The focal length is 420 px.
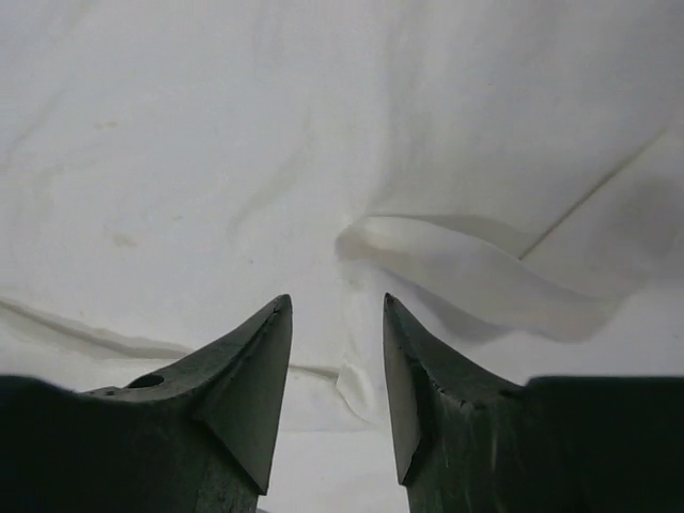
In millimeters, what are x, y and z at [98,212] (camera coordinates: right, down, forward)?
(-159, -27, 263)

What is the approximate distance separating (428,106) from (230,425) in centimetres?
14.1

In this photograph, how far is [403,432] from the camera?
89 millimetres

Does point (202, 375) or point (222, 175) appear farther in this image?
point (222, 175)

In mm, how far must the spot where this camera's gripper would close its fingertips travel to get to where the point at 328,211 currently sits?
67

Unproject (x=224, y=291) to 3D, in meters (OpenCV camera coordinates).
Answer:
(-0.074, 0.022, 0.247)

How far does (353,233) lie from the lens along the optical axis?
0.664 feet

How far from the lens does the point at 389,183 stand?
18.7 centimetres

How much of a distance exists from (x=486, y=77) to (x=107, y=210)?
0.23m

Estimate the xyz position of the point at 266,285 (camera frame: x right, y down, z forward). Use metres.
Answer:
(-0.047, 0.017, 0.234)

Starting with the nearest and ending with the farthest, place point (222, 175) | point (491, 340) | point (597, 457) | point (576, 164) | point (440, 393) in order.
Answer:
1. point (597, 457)
2. point (440, 393)
3. point (576, 164)
4. point (491, 340)
5. point (222, 175)

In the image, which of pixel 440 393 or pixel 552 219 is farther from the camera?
pixel 552 219

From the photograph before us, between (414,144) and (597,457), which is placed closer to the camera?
(597,457)

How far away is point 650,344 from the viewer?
170 mm

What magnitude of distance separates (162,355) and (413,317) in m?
0.22

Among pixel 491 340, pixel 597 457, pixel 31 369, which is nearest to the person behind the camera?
pixel 597 457

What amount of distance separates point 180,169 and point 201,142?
0.02 metres

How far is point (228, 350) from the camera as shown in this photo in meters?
0.10

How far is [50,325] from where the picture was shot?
33.1cm

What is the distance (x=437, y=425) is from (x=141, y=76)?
23.1 cm

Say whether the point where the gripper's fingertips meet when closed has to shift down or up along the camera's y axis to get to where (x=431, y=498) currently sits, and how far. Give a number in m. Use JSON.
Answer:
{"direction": "down", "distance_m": 0.023}

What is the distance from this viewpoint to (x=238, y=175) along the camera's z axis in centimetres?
21.5

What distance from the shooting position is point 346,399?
241mm

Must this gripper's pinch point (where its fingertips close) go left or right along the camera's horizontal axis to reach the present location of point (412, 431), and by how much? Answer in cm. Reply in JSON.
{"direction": "right", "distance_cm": 1.7}

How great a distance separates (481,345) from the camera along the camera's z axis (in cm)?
19.8

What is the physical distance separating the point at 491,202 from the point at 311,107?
89mm

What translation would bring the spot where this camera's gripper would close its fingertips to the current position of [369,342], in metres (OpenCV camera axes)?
(0.015, 0.028, 0.072)
